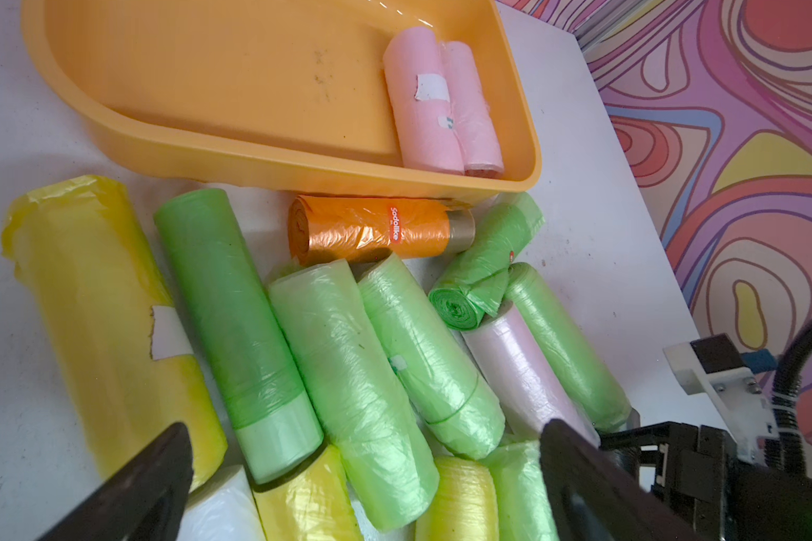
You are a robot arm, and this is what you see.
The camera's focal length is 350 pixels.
Along the gripper's pointing direction, how far is the fingertip plane from the white label located at (169, 342) in cm? Number only.
6.4
How far apart are the jaw tips and the yellow roll located at (305, 510) in cm? Number only.
10.5
sideways + vertical offset from gripper axis to the white roll located at (221, 537)
[cm]
left: 6.2; down: 8.9
Tell me if the white label located at (169, 342) is further right than the fingers. True or false?
False.
How far forward is the white roll located at (221, 537), measured from the fingertips along where the gripper points in cm? Number only.
2.1
